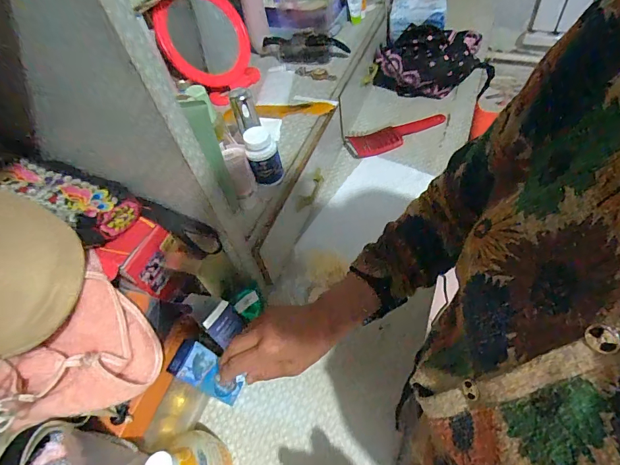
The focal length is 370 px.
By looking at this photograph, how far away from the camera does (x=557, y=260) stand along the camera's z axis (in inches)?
7.97

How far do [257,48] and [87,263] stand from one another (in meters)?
0.60

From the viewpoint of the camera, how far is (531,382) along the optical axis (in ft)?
0.65

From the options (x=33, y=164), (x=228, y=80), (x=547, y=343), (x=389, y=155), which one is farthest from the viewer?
(x=389, y=155)

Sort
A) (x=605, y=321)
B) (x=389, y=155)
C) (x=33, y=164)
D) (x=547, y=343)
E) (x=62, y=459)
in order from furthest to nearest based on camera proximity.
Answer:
(x=389, y=155)
(x=33, y=164)
(x=62, y=459)
(x=547, y=343)
(x=605, y=321)

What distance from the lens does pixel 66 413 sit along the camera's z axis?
0.39 m

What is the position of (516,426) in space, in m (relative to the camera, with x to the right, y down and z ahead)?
(0.120, 0.113, 0.209)

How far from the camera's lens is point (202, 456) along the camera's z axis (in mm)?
451

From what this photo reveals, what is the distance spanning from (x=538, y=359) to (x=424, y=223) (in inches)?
8.68

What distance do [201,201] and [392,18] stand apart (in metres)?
0.78

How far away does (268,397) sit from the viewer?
0.57 meters

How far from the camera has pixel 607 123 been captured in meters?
0.19

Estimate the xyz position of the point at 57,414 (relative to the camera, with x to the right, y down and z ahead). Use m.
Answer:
(-0.247, 0.180, 0.390)

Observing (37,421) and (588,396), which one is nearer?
(588,396)

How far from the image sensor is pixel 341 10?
0.85 metres

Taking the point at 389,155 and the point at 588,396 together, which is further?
the point at 389,155

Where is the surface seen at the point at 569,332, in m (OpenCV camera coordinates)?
(0.136, 0.052, 0.186)

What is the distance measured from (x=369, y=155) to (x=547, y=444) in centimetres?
72.7

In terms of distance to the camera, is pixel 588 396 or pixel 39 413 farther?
pixel 39 413

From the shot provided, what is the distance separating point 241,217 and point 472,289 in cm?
36.9

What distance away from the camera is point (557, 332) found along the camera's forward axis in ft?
0.63

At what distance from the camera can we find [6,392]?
398 mm

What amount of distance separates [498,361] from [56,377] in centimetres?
42.0
